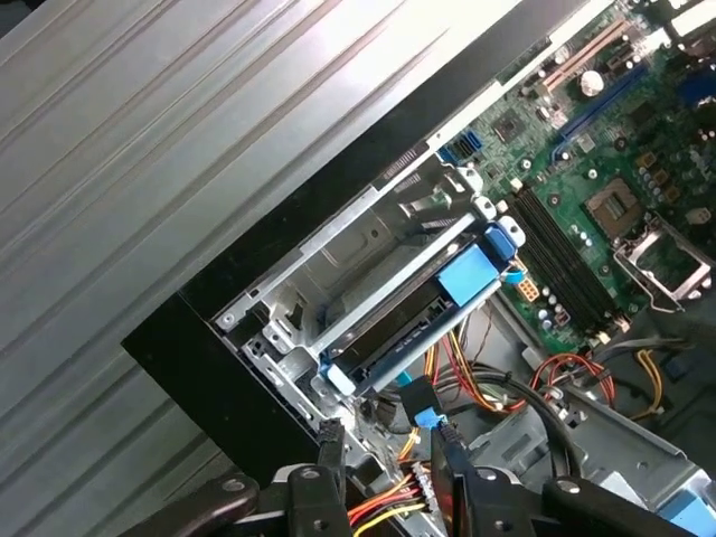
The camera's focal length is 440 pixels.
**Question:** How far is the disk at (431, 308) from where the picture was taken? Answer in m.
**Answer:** Somewhere near 0.226 metres.

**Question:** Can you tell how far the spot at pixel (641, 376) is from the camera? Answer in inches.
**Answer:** 15.7 inches or so.

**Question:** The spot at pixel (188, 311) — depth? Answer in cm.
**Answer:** Close to 19.4 centimetres.

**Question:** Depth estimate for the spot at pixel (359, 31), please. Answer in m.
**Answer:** Maybe 0.358 metres.

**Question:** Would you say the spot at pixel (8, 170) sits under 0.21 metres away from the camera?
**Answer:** no

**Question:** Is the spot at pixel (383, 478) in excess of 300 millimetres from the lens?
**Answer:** no

